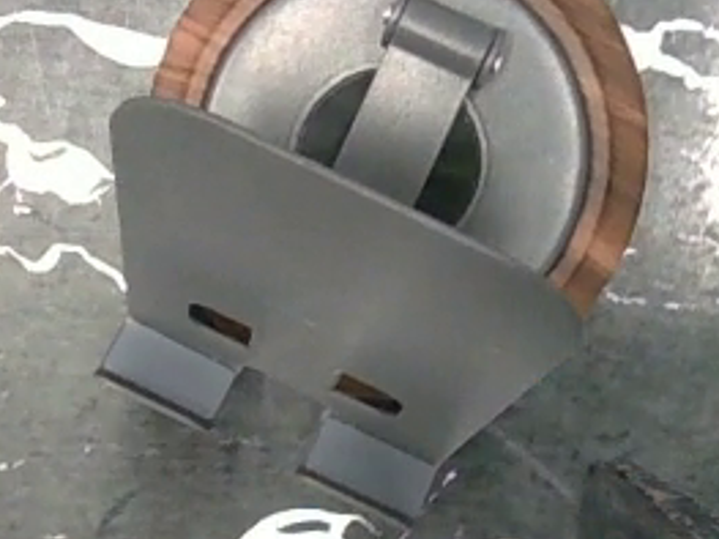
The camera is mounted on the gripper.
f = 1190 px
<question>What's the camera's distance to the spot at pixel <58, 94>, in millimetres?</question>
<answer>233 mm</answer>
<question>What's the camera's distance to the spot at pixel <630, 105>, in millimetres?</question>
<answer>219 mm</answer>
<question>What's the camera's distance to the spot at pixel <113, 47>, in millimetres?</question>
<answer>231 mm</answer>
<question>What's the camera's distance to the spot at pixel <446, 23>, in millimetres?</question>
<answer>209 mm</answer>
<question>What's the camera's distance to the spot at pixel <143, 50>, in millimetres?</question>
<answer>231 mm</answer>
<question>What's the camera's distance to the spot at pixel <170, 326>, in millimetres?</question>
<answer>228 mm</answer>
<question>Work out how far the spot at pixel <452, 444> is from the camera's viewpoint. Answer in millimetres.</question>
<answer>205 mm</answer>
